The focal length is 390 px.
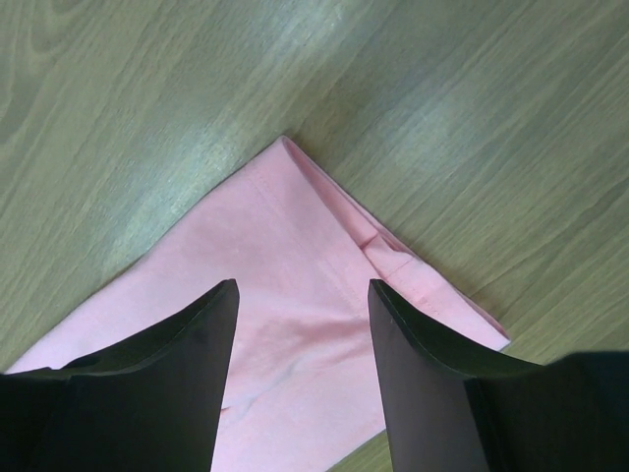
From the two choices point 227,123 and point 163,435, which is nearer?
point 163,435

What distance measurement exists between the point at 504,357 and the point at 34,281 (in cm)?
27.5

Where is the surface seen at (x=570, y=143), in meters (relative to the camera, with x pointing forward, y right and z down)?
(0.210, 0.139, -0.052)

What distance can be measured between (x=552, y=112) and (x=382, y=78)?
9.4 centimetres

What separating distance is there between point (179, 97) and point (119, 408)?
17.6 centimetres

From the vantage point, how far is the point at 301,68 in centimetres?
19.5

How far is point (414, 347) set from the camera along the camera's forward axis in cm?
8.3

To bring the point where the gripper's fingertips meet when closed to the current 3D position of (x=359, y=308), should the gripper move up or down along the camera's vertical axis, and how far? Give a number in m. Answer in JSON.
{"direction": "down", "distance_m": 0.026}

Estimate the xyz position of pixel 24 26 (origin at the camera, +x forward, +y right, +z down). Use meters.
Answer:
(0.187, -0.144, -0.104)

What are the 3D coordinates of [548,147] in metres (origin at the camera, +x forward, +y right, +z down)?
(0.211, 0.128, -0.050)

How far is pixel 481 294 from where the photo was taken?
0.248 m

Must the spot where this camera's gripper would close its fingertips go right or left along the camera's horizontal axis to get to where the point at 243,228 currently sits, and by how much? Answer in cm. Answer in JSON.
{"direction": "left", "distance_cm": 3.7}

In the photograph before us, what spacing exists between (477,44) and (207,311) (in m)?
0.181

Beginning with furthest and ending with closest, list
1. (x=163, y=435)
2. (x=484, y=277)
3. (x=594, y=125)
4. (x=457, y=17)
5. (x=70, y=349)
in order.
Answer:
1. (x=70, y=349)
2. (x=484, y=277)
3. (x=594, y=125)
4. (x=457, y=17)
5. (x=163, y=435)

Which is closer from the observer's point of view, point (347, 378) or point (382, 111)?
point (382, 111)

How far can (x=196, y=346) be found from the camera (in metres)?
0.098

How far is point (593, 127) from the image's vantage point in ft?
0.678

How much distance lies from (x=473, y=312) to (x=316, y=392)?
0.408ft

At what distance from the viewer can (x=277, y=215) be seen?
0.223m

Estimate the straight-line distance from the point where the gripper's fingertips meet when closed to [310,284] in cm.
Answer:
9.6

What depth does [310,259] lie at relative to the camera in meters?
0.238

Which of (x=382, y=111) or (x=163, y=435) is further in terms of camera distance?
(x=382, y=111)

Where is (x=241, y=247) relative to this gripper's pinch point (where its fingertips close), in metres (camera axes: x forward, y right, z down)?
(0.084, -0.040, -0.014)

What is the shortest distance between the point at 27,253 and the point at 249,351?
6.01 inches

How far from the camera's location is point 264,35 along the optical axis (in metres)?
0.189

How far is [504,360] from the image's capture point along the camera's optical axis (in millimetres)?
73

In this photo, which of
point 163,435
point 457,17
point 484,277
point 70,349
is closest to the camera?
point 163,435
